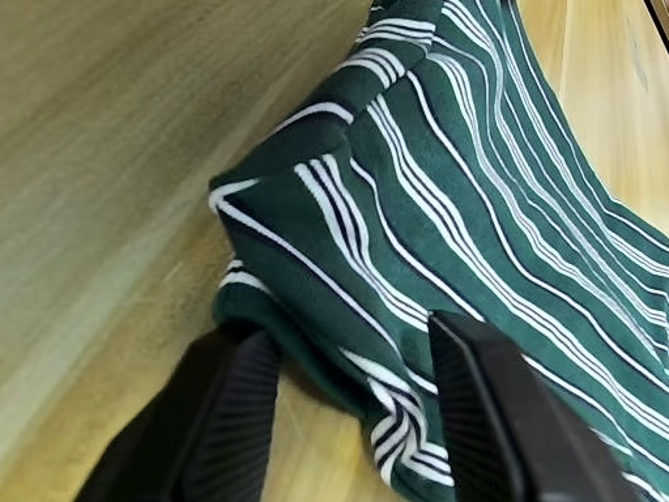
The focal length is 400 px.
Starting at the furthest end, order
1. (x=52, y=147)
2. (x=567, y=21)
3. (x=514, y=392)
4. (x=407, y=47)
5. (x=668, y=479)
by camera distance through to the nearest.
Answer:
(x=567, y=21) > (x=668, y=479) > (x=407, y=47) > (x=52, y=147) > (x=514, y=392)

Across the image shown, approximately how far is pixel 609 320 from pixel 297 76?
0.19 meters

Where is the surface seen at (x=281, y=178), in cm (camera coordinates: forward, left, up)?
(9.2, 1.2, 1.6)

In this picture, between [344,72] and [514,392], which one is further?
[344,72]

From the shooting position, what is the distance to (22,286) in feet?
0.24

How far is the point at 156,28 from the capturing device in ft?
0.35

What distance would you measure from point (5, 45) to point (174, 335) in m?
0.06

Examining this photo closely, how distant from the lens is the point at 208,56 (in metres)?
0.11

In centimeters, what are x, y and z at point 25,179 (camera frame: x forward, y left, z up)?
(7.8, 5.7, 1.3)

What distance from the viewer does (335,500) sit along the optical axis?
3.76 inches

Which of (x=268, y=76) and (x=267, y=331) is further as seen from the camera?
(x=268, y=76)

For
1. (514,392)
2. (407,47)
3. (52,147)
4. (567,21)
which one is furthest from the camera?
(567,21)

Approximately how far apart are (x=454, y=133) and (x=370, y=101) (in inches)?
1.62

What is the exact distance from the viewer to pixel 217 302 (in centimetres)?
8.8

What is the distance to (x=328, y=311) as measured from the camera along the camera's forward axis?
90mm

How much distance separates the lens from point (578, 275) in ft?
0.63

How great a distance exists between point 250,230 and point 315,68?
77 millimetres

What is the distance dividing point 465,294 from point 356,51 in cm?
9.2

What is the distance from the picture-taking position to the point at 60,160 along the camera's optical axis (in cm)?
8.3

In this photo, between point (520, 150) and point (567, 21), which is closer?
point (520, 150)

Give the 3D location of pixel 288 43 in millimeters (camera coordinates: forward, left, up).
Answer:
(136, 15, 67)

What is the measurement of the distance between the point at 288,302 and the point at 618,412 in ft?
0.60

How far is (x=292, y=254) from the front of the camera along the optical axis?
8.9cm
